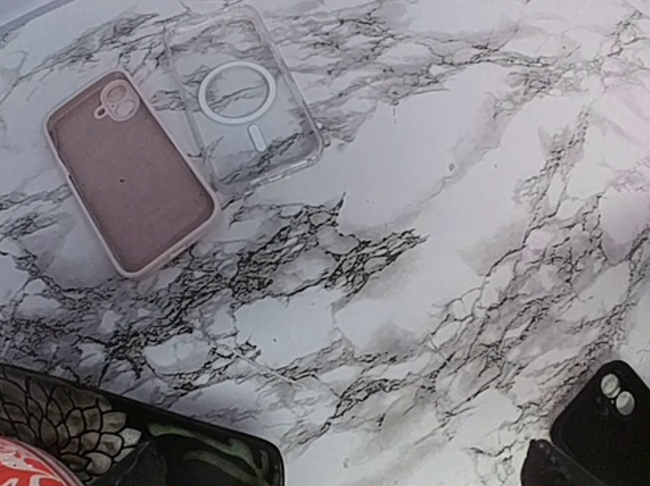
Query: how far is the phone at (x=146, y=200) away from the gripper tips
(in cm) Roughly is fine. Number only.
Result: 23
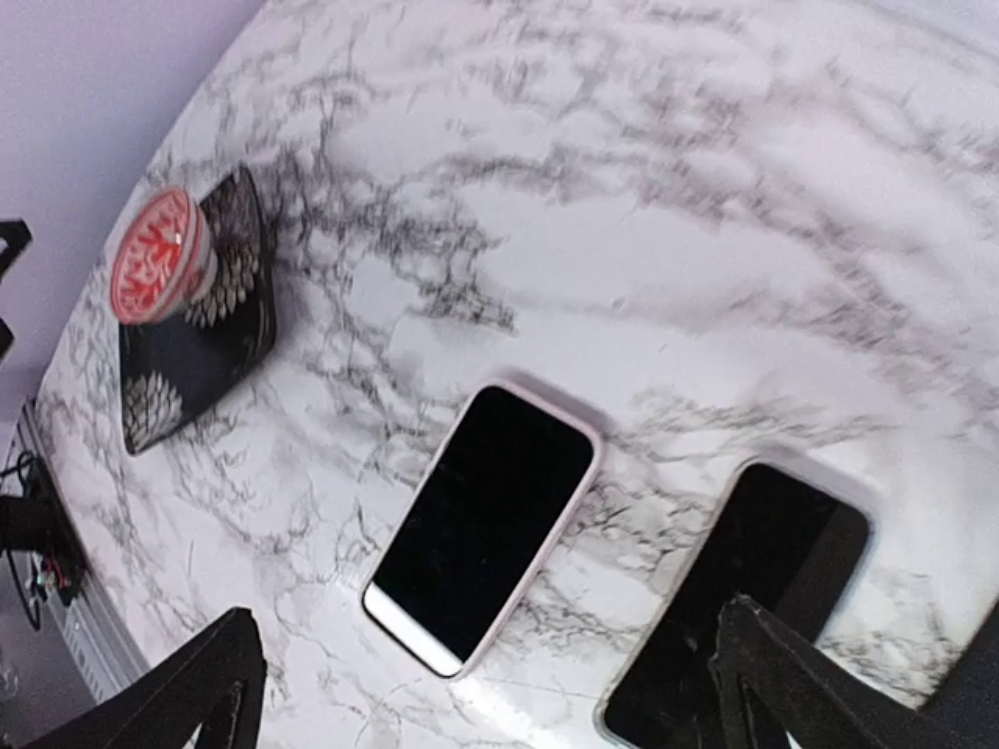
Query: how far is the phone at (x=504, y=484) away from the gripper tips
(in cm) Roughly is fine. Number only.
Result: 16
